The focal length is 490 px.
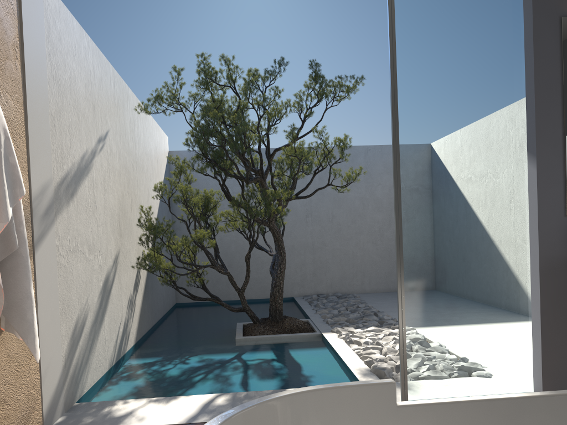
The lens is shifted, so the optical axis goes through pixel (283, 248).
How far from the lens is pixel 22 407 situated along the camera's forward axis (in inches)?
109

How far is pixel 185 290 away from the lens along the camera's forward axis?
240 inches

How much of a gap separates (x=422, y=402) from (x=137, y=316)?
474cm

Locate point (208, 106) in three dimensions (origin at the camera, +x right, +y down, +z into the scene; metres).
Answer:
(-0.71, -1.35, 4.66)

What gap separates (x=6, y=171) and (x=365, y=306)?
581cm

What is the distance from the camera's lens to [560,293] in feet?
10.4

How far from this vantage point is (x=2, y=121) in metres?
2.51

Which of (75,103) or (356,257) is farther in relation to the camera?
(356,257)

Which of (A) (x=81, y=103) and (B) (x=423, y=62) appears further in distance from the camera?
(A) (x=81, y=103)

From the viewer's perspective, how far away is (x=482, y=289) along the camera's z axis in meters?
3.25

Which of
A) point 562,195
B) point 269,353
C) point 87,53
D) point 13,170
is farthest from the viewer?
point 269,353

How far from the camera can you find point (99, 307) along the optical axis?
169 inches

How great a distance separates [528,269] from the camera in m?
3.27

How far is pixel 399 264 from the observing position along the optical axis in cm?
318

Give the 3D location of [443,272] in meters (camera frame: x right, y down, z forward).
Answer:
(1.05, 0.16, 3.22)

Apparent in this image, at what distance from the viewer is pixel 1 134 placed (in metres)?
2.48

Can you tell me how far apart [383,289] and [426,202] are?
6.16 metres

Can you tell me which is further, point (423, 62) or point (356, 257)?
point (356, 257)

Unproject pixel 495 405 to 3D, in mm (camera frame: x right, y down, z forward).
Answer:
(654, 488, 1512)

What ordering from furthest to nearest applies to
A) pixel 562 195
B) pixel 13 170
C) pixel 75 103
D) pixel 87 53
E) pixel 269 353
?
pixel 269 353 > pixel 87 53 > pixel 75 103 > pixel 562 195 > pixel 13 170

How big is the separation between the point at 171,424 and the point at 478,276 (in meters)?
2.21

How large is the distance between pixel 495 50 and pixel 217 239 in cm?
638

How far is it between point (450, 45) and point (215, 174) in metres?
2.85
